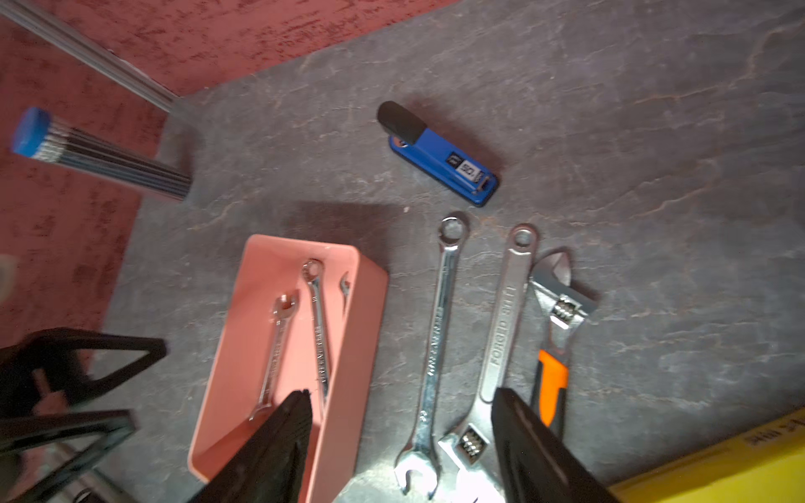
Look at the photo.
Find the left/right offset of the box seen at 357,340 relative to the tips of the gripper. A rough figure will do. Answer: 40 millimeters to the left
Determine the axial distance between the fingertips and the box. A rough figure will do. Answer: 145 millimeters
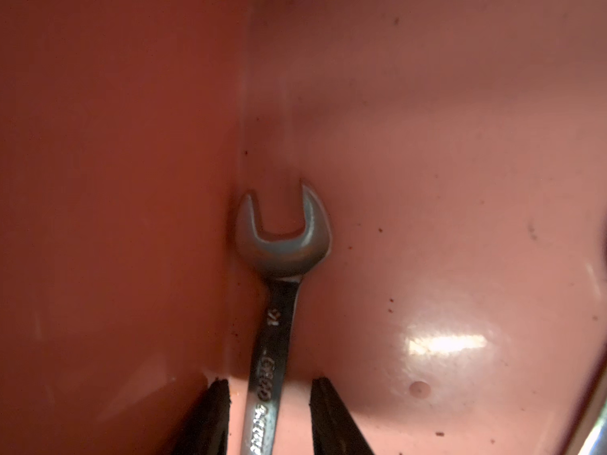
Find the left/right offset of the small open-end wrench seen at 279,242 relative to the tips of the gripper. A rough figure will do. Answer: 3 millimeters to the right
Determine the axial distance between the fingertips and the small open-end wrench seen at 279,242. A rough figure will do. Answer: 9 millimeters
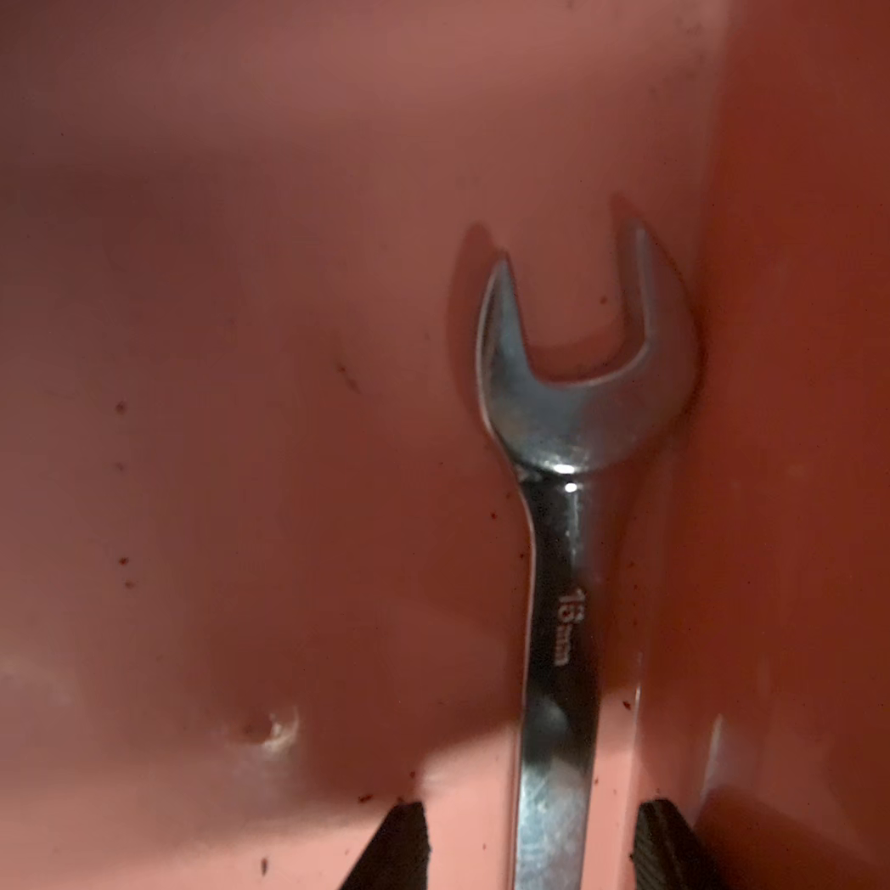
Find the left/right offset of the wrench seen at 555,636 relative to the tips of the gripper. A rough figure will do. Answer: 4 millimeters to the right
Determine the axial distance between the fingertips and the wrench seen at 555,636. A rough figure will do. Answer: 13 millimeters
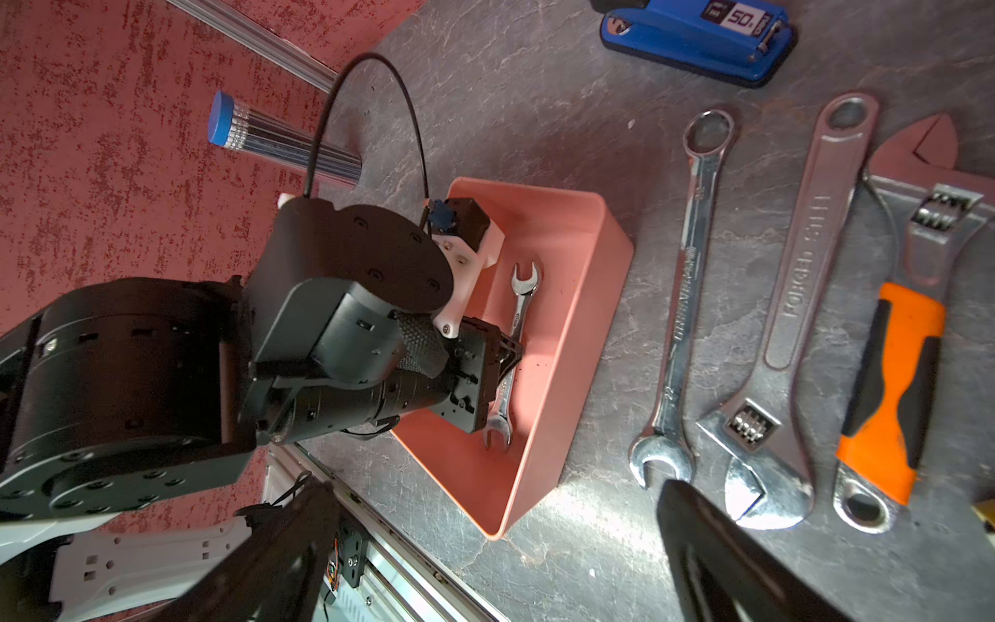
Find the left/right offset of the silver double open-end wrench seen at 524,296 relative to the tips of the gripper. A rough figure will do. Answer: 30 millimeters to the right
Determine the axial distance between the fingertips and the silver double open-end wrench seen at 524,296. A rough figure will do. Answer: 244 millimeters
